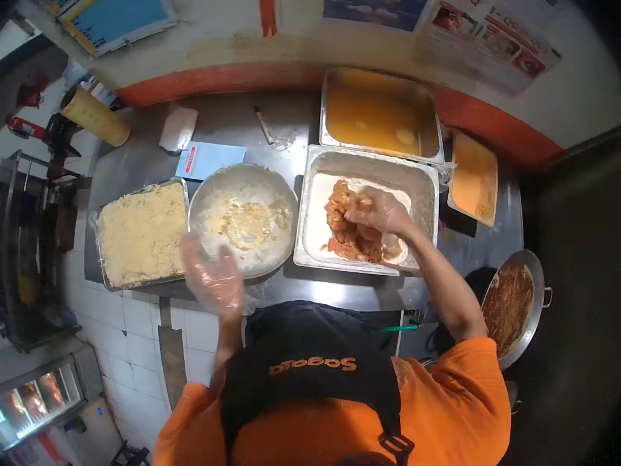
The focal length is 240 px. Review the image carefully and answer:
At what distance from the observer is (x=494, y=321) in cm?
64.7

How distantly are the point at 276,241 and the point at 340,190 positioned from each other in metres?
0.210

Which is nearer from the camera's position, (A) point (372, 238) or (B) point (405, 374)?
(B) point (405, 374)

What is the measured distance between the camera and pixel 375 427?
16.6 cm

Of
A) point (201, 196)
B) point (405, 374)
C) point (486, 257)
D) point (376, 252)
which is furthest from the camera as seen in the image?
point (486, 257)

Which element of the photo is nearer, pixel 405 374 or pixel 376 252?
pixel 405 374

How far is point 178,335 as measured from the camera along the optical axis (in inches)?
54.30

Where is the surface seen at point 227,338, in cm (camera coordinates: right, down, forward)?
(-14.8, 19.1, 38.0)

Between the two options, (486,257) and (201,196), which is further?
(486,257)

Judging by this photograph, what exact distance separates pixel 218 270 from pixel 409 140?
616 millimetres

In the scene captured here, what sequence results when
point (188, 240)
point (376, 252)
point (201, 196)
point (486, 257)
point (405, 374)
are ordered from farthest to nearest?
point (486, 257) → point (376, 252) → point (201, 196) → point (188, 240) → point (405, 374)

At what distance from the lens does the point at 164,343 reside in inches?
52.99

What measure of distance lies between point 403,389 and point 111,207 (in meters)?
0.826

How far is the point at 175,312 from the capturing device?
1395 mm

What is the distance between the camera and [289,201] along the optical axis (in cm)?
56.0

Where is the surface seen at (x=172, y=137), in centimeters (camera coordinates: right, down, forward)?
(-41.3, -29.2, 59.0)

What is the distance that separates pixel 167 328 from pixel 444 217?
70.60 inches

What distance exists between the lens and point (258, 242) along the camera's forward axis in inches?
24.32

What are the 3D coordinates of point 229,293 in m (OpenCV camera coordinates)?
(-0.135, 0.101, 0.372)

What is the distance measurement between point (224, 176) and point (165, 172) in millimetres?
225

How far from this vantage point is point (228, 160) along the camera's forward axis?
2.042 ft

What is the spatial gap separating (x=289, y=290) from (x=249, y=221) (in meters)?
0.219

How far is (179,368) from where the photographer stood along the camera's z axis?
4.390 ft
